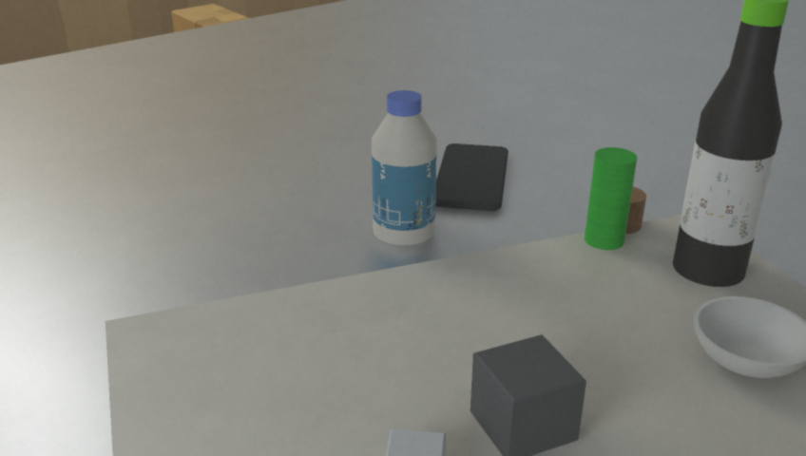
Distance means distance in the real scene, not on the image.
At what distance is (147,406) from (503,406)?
0.24 metres

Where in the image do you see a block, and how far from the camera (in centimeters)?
(527, 396), 48.2 centimeters

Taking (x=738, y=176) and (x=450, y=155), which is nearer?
(x=738, y=176)

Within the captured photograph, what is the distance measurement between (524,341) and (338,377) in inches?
5.37

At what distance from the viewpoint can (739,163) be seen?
0.62 m

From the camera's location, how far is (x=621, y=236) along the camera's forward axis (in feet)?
2.38

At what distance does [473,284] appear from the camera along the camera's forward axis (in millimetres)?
680

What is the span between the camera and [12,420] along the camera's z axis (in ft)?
1.76

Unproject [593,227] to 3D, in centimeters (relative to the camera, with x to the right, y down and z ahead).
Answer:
(17.0, 0.0, 72.6)

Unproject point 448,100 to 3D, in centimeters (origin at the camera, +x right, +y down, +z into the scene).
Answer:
(5.9, -16.8, 106.8)

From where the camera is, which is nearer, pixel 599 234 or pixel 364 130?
pixel 599 234

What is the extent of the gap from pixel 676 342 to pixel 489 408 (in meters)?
0.18

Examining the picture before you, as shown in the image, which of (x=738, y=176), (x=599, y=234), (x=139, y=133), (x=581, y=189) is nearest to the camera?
(x=738, y=176)

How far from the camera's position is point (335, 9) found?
148.3 cm

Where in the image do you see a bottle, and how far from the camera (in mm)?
(404, 173), 704 mm

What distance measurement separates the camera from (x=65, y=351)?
60.2 centimetres

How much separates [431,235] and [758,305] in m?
0.28

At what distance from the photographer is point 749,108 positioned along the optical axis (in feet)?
1.99

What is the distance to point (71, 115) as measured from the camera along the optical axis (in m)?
1.02
